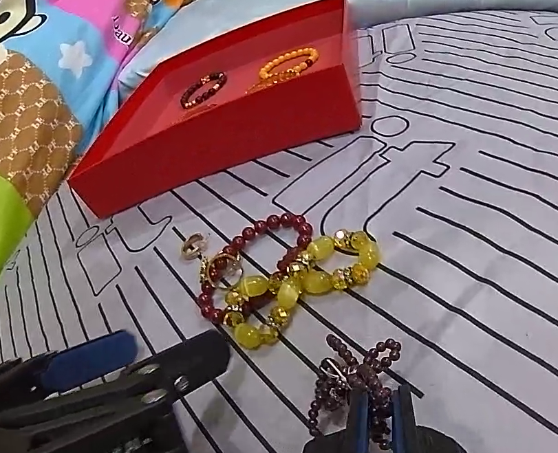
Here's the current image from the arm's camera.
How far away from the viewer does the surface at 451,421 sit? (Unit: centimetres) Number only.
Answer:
13.0
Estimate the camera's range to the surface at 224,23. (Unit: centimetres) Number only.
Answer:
55.8
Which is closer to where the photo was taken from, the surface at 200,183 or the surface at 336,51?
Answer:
surface at 200,183
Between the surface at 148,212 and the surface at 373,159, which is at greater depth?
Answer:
surface at 148,212
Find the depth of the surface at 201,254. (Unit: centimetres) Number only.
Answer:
25.9
